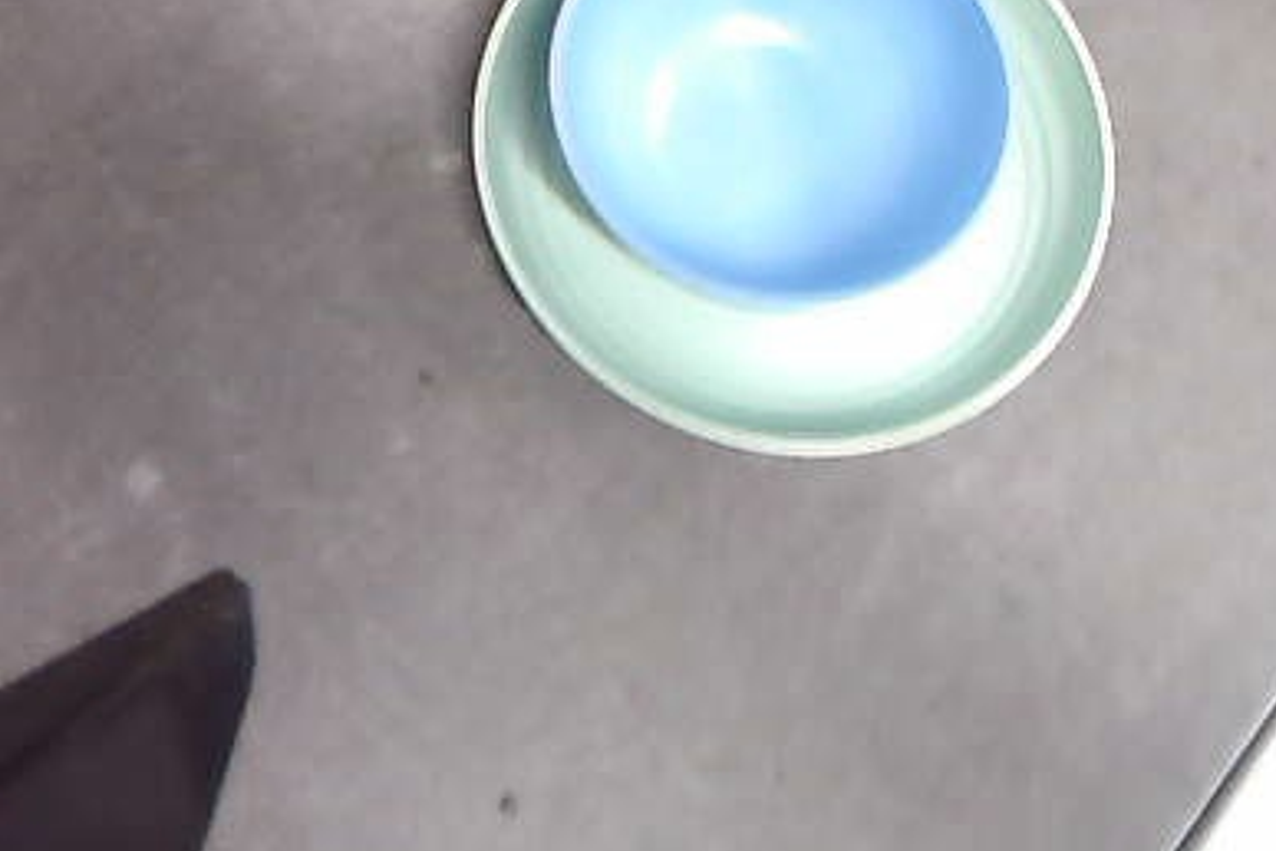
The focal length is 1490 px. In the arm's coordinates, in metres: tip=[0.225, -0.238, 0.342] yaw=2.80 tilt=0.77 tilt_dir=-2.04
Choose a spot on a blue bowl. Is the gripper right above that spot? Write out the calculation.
Blue bowl: pixel (776, 70)
Spot straight below the gripper: (680, 803)
Offset right in the image ≈ 0.023 m
Offset up in the image ≈ 0.224 m
Image right, in the arm's axes = (cos(yaw), sin(yaw)) = (cos(2.80), sin(2.80)) = (-0.942, 0.335)
Image up, in the arm's axes = (-sin(yaw), cos(yaw)) = (-0.335, -0.942)
Move = offset right · image right + offset up · image up = 0.023 · (-0.942, 0.335) + 0.224 · (-0.335, -0.942) = (-0.097, -0.203) m
Target = tip + move = (0.225, -0.238) + (-0.097, -0.203) = (0.128, -0.441) m
Length of the move = √((-0.097)² + (-0.203)²) = 0.225 m
Lined up (within 0.02 m)? 0.225 ≥ 0.02, so no
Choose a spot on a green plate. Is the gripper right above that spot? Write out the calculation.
Green plate: pixel (888, 367)
Spot straight below the gripper: (680, 803)
Offset right in the image ≈ 0.061 m
Offset up in the image ≈ 0.128 m
Image right, in the arm's axes = (cos(yaw), sin(yaw)) = (cos(2.80), sin(2.80)) = (-0.942, 0.335)
Image up, in the arm's axes = (-sin(yaw), cos(yaw)) = (-0.335, -0.942)
Move = offset right · image right + offset up · image up = 0.061 · (-0.942, 0.335) + 0.128 · (-0.335, -0.942) = (-0.100, -0.100) m
Target = tip + move = (0.225, -0.238) + (-0.100, -0.100) = (0.125, -0.338) m
Length of the move = √((-0.100)² + (-0.100)²) = 0.141 m
Lined up (within 0.02 m)? 0.141 ≥ 0.02, so no
